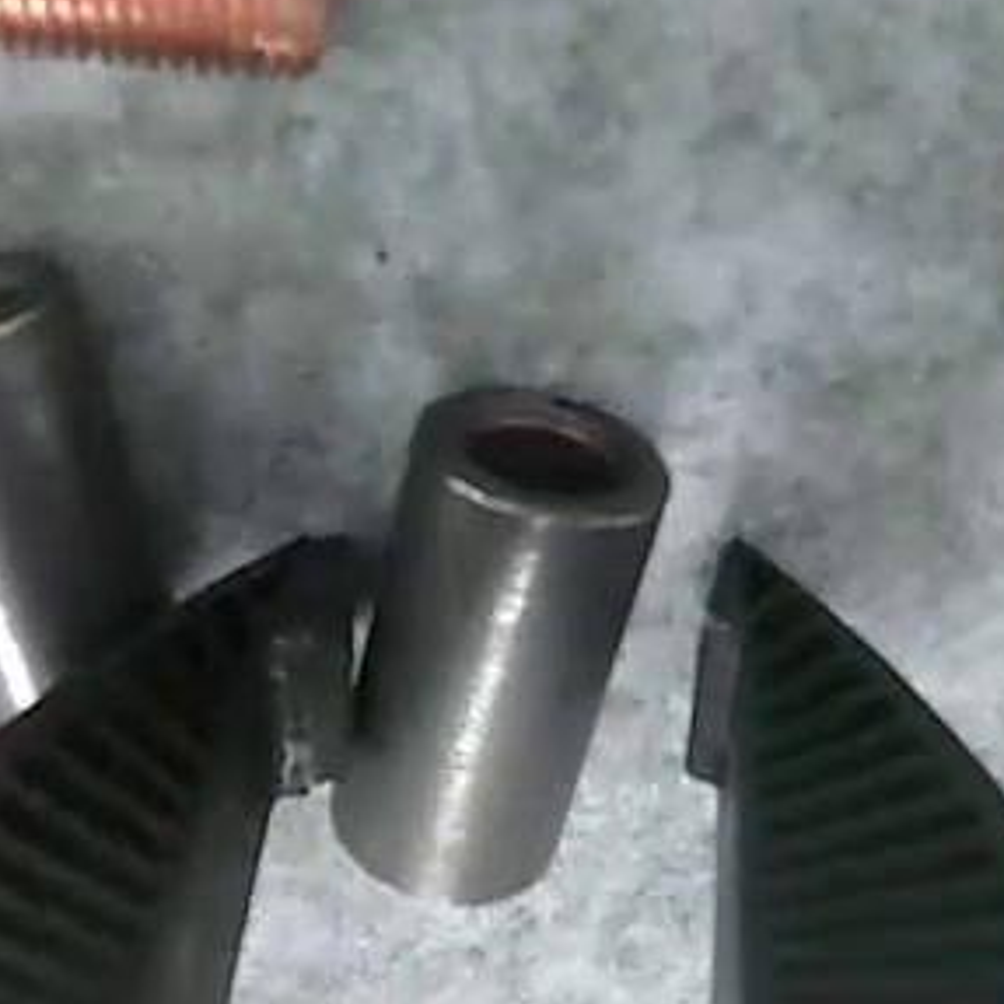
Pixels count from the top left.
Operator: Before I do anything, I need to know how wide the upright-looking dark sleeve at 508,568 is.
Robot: Around 0.017 m
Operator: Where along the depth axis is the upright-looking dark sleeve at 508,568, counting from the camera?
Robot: Around 0.102 m
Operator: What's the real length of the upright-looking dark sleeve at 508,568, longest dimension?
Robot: Around 0.038 m
